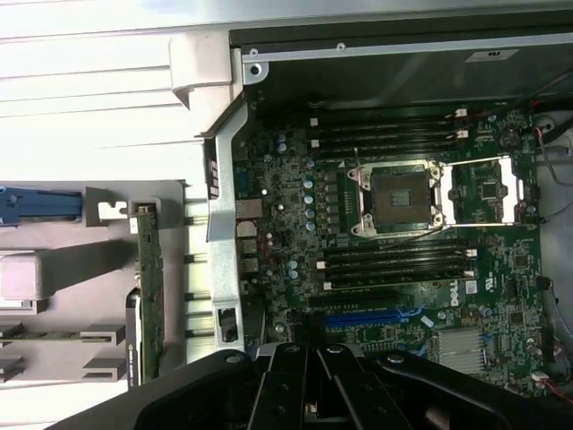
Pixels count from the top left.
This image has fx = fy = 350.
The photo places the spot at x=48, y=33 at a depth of 362 mm.
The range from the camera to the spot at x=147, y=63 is 363 mm.
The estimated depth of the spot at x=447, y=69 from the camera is 259 mm.
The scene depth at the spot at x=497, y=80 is 292 mm.
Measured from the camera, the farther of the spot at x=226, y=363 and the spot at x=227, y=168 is the spot at x=227, y=168.
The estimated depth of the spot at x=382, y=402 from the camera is 78 mm.
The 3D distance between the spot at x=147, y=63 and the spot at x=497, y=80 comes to 332 mm.
